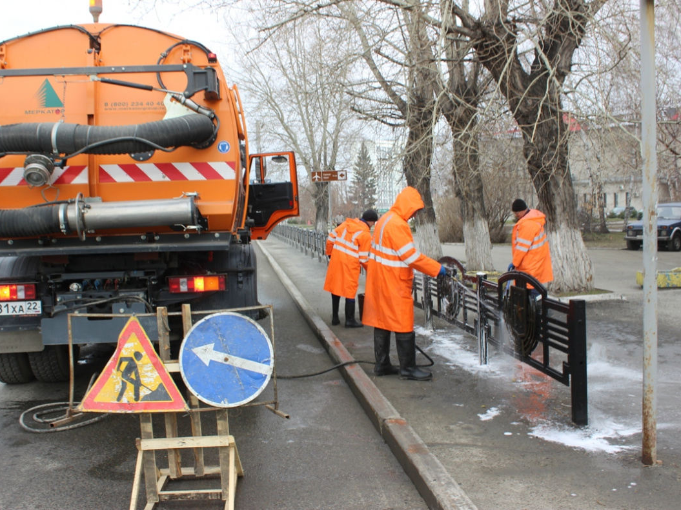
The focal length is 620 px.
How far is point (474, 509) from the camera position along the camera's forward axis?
10.4ft

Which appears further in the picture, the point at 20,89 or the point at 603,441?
the point at 20,89

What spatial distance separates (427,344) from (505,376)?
5.29 feet

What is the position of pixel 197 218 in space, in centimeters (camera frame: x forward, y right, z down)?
(498, -116, -29)

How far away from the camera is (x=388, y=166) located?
10166 mm

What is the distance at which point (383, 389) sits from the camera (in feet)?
18.3

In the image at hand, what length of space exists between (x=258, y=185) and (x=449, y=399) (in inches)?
194

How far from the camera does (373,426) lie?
15.9ft

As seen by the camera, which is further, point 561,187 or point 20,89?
point 561,187

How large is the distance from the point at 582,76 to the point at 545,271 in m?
3.52

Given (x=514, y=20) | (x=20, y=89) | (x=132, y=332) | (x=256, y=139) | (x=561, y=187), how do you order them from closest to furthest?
(x=132, y=332)
(x=20, y=89)
(x=514, y=20)
(x=561, y=187)
(x=256, y=139)

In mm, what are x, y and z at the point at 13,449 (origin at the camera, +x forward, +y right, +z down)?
(4438, -2383, 1418)

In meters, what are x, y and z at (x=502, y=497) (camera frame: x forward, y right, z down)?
(3.41, 0.89, 1.33)

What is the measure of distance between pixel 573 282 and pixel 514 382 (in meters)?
5.60

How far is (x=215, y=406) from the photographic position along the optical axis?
338cm

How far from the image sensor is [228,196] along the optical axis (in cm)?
525

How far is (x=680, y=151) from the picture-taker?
72.4 ft

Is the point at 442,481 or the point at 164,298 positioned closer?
the point at 442,481

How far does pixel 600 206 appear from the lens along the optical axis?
20.9m

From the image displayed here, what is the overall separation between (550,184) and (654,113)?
700 centimetres

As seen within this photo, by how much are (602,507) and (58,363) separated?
4911 millimetres

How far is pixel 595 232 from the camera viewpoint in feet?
105

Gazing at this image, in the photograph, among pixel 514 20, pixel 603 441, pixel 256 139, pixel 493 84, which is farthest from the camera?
pixel 256 139
